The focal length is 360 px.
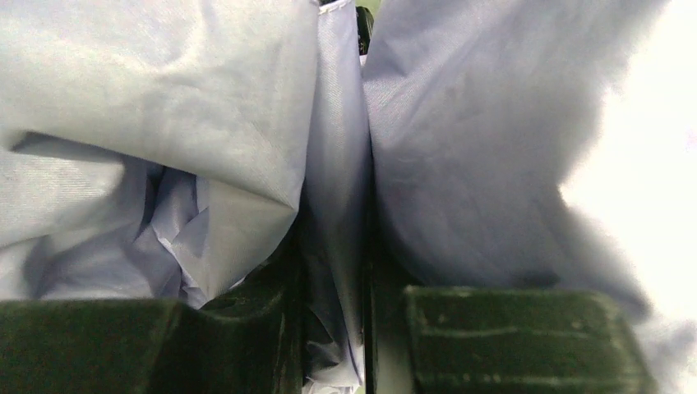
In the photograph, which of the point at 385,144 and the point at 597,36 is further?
the point at 385,144

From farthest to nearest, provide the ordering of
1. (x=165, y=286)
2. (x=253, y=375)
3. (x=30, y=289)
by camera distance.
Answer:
(x=165, y=286), (x=30, y=289), (x=253, y=375)

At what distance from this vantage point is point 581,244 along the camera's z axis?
3.03 inches

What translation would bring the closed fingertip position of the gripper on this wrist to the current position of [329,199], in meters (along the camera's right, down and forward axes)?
(-0.002, -0.017, -0.046)

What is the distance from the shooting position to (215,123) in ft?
0.287

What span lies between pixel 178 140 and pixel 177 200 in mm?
59

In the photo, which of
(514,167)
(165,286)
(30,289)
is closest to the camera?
(514,167)

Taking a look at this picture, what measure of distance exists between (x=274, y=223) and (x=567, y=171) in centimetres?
7.3

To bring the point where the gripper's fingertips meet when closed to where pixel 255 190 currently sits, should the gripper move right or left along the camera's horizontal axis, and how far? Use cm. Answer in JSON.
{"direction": "left", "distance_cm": 2.0}

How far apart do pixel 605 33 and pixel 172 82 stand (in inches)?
3.78

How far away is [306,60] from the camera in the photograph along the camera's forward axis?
8.9cm

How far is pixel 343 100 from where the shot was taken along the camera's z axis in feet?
0.321

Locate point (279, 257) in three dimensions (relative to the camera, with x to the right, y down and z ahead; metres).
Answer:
(-0.023, 0.019, 0.108)

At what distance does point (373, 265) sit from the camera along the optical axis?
0.332 feet

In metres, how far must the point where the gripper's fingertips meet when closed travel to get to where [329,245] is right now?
0.044

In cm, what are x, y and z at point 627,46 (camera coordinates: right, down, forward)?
(5.6, -3.1, 7.2)

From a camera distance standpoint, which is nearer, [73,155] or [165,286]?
[73,155]

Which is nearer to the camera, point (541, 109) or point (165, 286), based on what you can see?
point (541, 109)

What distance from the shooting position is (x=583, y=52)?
0.075 metres

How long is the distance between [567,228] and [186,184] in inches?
5.00

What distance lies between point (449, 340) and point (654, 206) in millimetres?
73

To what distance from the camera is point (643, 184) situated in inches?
3.00

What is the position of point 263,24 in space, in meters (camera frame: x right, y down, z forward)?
(-0.022, -0.041, 0.085)

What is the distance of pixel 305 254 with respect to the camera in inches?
4.31

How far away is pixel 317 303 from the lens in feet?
0.374

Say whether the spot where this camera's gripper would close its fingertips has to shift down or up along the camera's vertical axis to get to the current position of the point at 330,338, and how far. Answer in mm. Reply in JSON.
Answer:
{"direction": "down", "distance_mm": 30}

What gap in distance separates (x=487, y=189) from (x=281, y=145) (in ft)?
0.175
